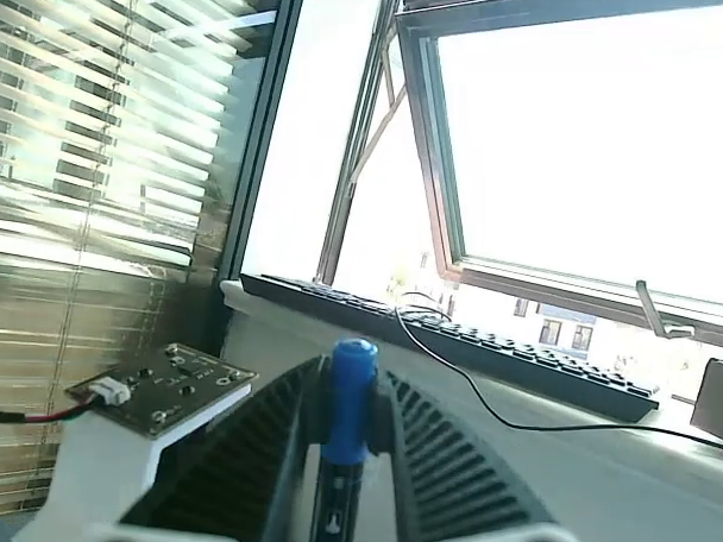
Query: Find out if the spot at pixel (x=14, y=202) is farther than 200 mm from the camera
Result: yep
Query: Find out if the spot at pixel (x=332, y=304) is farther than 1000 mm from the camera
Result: nope
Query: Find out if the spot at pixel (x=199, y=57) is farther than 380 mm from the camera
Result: yep
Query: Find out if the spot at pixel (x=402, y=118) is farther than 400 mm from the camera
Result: yep
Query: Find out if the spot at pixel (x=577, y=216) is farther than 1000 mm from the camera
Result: nope
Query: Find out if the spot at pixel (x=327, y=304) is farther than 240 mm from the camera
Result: yep
